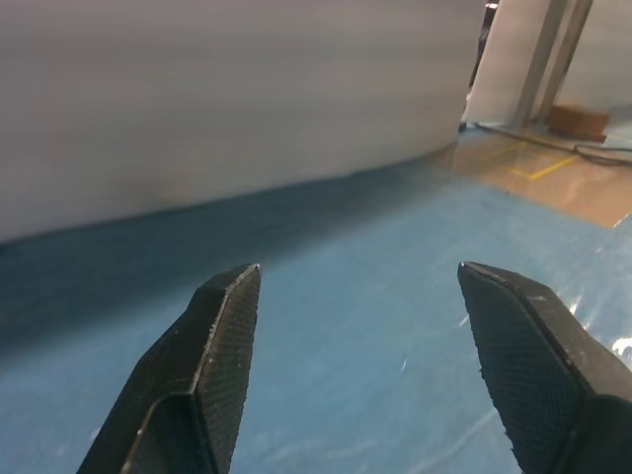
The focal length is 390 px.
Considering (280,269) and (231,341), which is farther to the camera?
(280,269)

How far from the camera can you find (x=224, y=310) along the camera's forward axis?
0.077m

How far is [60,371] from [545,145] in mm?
1019

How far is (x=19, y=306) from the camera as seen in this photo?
1.153 ft

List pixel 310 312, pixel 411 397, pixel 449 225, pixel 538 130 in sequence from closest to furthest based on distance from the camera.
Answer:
pixel 411 397, pixel 310 312, pixel 449 225, pixel 538 130

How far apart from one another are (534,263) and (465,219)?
117mm

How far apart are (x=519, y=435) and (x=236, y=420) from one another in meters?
0.057

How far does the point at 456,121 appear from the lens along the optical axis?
84.5 cm

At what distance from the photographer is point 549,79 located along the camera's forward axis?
1.041 metres

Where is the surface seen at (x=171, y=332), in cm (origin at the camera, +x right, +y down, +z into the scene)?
(-2.8, 1.7, 7.3)

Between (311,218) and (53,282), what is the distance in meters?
0.303

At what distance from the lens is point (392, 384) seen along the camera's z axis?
11.53 inches

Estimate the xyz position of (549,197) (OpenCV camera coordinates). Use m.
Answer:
(0.380, -0.073, 0.635)

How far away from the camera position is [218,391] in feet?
0.231

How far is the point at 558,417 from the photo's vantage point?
6.4 cm

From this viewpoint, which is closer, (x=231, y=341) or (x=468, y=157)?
(x=231, y=341)

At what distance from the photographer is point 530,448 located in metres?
0.072

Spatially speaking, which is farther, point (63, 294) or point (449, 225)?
point (449, 225)

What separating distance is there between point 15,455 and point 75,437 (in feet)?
0.106

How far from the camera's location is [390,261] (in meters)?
0.444

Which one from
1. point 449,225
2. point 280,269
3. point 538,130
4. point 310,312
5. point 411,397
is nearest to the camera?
point 411,397

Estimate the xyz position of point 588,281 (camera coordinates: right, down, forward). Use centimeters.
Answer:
(29.5, 4.5, 42.1)
